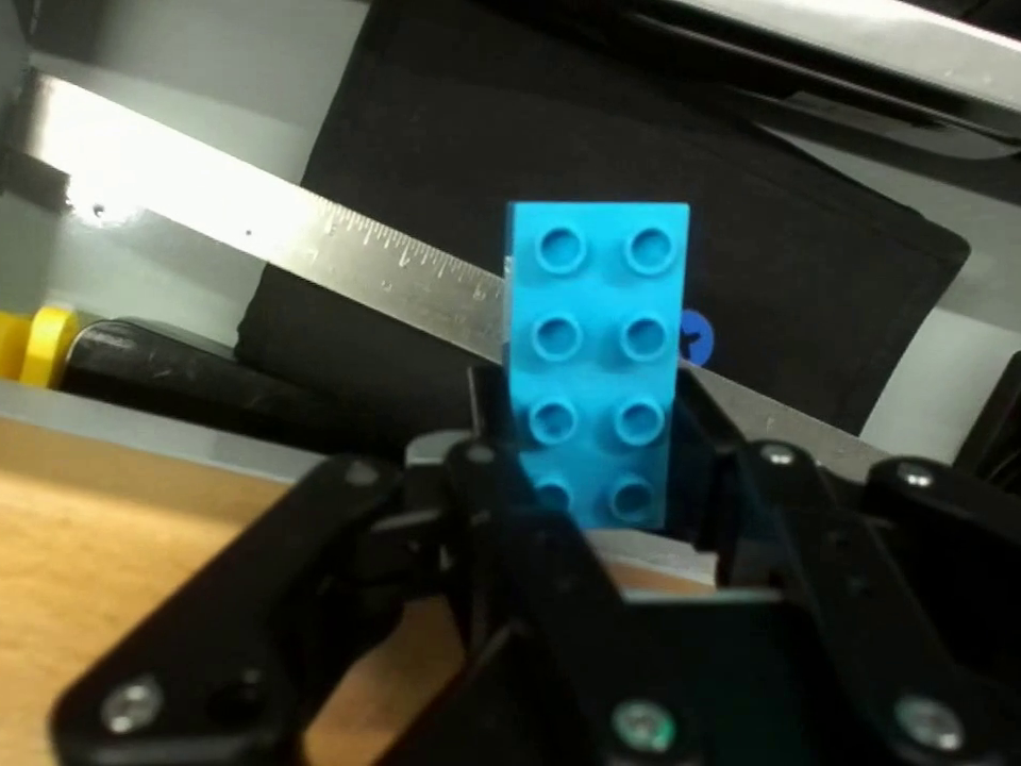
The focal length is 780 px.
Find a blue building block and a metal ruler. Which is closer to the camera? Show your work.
Blue building block: pixel (599, 351), depth ≈ 15.2 cm
Metal ruler: pixel (274, 217), depth ≈ 24.3 cm
Compare the depths: 15.2 < 24.3
Closer: blue building block
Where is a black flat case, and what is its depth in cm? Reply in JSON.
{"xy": [421, 137], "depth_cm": 26.3}
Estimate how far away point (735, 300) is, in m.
0.275
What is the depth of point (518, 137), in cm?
26.3
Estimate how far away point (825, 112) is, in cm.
27.6
